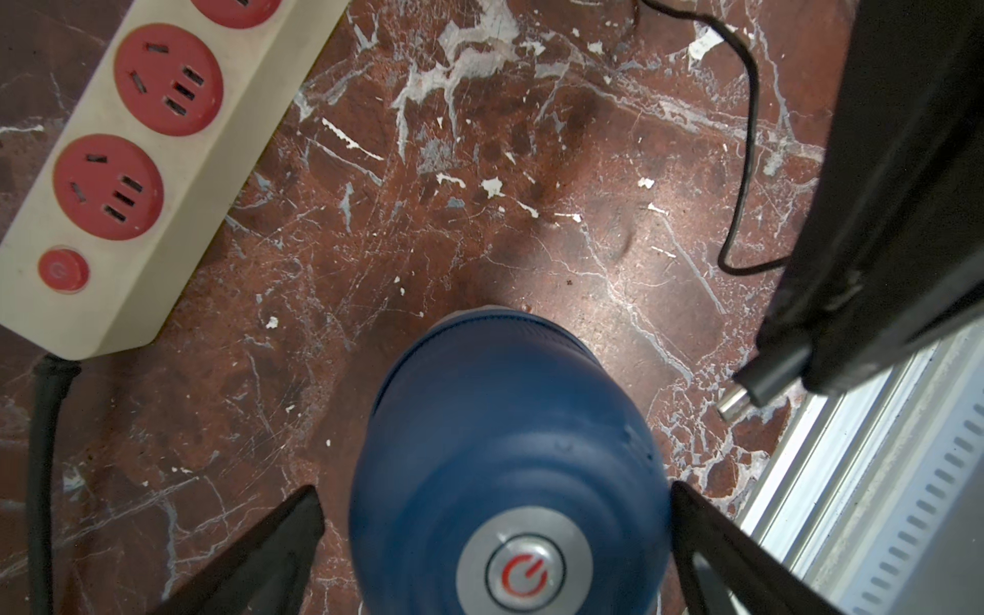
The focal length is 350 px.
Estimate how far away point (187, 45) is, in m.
0.129
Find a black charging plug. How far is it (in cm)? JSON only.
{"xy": [746, 390], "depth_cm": 7.2}
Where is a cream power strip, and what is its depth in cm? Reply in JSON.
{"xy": [106, 185], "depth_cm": 13.0}
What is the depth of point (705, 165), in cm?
18.5
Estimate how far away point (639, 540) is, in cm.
7.8
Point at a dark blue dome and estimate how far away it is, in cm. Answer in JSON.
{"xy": [506, 436], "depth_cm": 7.2}
